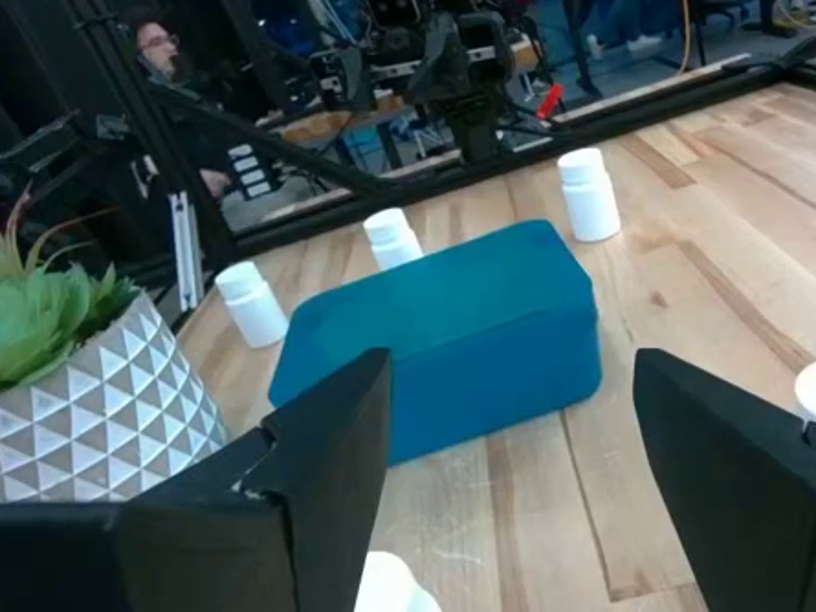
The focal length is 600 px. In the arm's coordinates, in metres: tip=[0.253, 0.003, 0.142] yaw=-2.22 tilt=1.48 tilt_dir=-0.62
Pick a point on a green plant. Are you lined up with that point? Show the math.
Green plant: pixel (22, 316)
Going straight down, the gripper lands: below the picture
Gap right in the picture: about -0.250 m
Gap up in the picture: about 0.169 m
Picture right, in the arm's axes = (cos(yaw), sin(yaw)) = (cos(-2.22), sin(-2.22)) = (-0.605, -0.797)
Picture up, in the arm's axes = (-sin(yaw), cos(yaw)) = (0.797, -0.605)
Move = gap right * picture right + gap up * picture up = -0.250 * (-0.605, -0.797) + 0.169 * (0.797, -0.605) = (0.286, 0.097) m
Goal = tip + move = (0.253, 0.003) + (0.286, 0.097) = (0.539, 0.100) m
Distance to move = sqrt(0.286^2 + 0.097^2) = 0.302 m
Lined up (within 0.02 m)? 0.302 >= 0.02, so no
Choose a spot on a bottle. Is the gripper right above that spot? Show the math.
Bottle: pixel (589, 196)
Going straight down, the gripper lands: below the picture
Gap right in the picture: about 0.050 m
Gap up in the picture: about 0.376 m
Picture right, in the arm's axes = (cos(yaw), sin(yaw)) = (cos(-2.22), sin(-2.22)) = (-0.605, -0.797)
Picture up, in the arm's axes = (-sin(yaw), cos(yaw)) = (0.797, -0.605)
Move = gap right * picture right + gap up * picture up = 0.050 * (-0.605, -0.797) + 0.376 * (0.797, -0.605) = (0.269, -0.267) m
Goal = tip + move = (0.253, 0.003) + (0.269, -0.267) = (0.522, -0.264) m
Distance to move = sqrt(0.269^2 + (-0.267)^2) = 0.379 m
Lined up (within 0.02 m)? 0.379 >= 0.02, so no
